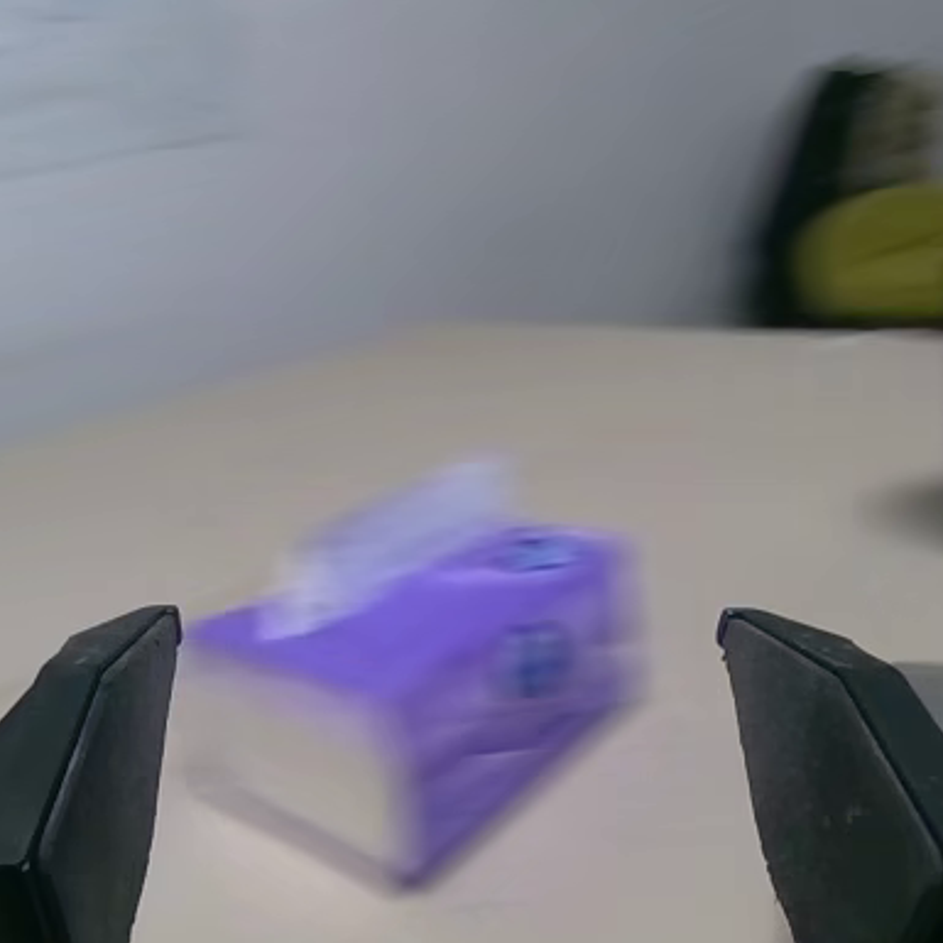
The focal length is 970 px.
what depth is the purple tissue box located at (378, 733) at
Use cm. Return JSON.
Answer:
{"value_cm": 25.1}
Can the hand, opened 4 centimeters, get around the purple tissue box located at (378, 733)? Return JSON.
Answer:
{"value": false}
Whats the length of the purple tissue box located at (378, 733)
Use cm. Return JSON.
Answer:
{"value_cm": 15.3}
